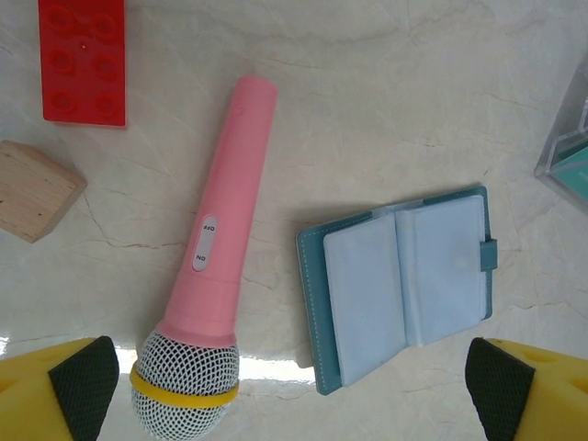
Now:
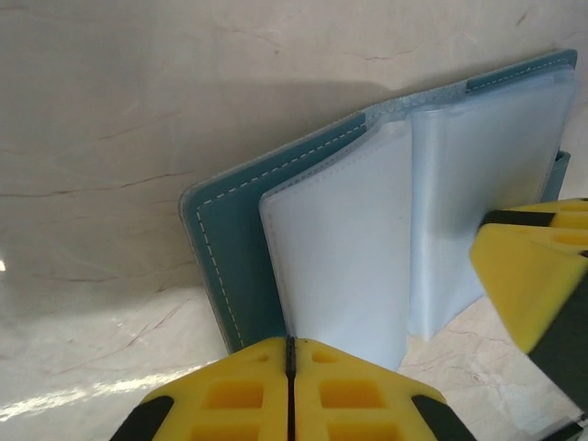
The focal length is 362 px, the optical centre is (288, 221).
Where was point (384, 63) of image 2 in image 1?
[423, 187]
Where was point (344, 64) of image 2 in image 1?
[407, 186]
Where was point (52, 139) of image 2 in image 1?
[309, 203]
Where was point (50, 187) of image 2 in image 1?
[304, 220]
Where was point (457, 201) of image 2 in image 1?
[463, 252]
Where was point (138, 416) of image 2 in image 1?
on the gripper
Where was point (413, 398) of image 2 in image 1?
on the gripper
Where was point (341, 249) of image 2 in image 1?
[407, 260]
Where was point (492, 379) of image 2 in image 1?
hidden
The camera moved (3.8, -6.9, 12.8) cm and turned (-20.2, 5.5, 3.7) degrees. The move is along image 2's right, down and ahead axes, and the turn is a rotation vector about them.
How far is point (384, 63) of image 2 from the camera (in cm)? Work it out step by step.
In image 1: (423, 187)
Lens distortion: small
With the camera's turn undone = (423, 187) rotated by (20.2, -5.5, -3.7) degrees = (389, 43)
Shift in y = 43 - 63 = -20 px
Pixels from centre = 43 - 221 = -178 px
Depth = (focal length * move down - pixels from centre * move ahead) / shift = (362 * (-6.9) - (-178) * 12.8) / (-20) = (-2497.8 - (-2278.4)) / (-20) = -219.4 / (-20) = 11.0 cm
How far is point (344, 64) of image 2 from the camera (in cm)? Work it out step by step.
In image 1: (407, 186)
Lens distortion: small
With the camera's turn undone = (407, 186) rotated by (20.2, -5.5, -3.7) degrees = (373, 42)
Shift in x = 373 - 344 = 29 px
Pixels from centre = 373 - 288 = 85 px
Depth = (focal length * move right - pixels from centre * move ahead) / shift = (362 * 3.8 - 85 * 12.8) / 29 = (1375.6 - 1088) / 29 = 287.6 / 29 = 9.9 cm
